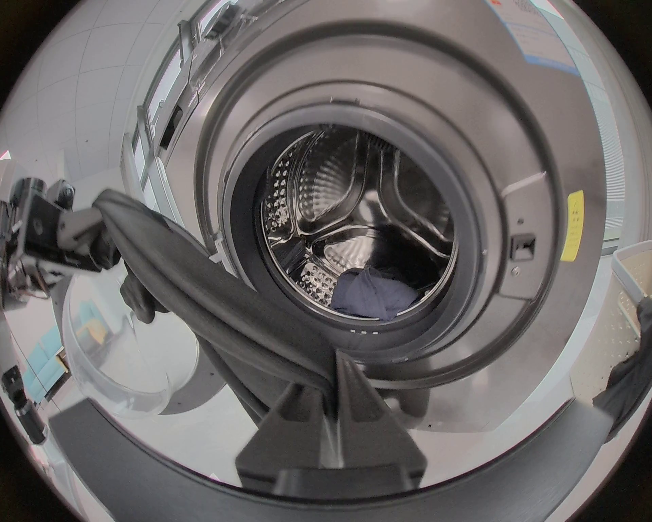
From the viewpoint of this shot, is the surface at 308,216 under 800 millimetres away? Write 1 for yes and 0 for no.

1

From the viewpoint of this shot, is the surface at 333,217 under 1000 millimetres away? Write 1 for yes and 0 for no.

1

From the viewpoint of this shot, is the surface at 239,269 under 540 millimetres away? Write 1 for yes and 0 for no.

1

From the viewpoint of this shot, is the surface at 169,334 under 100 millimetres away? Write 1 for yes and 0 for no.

0

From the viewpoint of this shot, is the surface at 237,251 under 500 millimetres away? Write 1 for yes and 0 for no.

1

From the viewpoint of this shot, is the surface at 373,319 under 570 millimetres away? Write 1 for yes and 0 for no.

1

